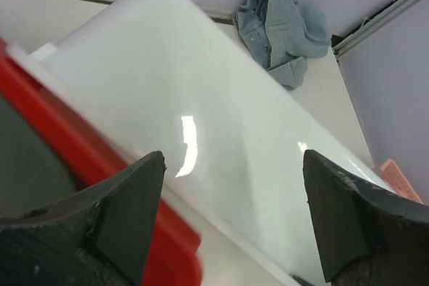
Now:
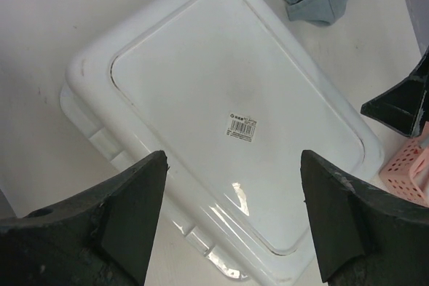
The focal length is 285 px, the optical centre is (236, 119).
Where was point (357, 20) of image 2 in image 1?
[311, 89]
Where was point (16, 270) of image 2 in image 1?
on the gripper
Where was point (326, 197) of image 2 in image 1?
on the gripper
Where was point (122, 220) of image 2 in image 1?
on the gripper
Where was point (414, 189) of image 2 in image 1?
hidden
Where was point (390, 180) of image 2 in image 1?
hidden
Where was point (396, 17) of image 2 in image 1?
[339, 91]
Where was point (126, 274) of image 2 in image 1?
on the gripper
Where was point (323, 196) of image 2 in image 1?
on the gripper
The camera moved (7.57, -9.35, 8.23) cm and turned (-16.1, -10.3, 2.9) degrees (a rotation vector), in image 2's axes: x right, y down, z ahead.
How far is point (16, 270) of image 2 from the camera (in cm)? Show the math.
In image 1: it moves with the camera, so can't triangulate
Depth by eye ≈ 5.3 cm
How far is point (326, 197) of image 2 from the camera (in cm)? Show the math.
In image 1: it moves with the camera, so can't triangulate
Depth by eye ≈ 10.6 cm
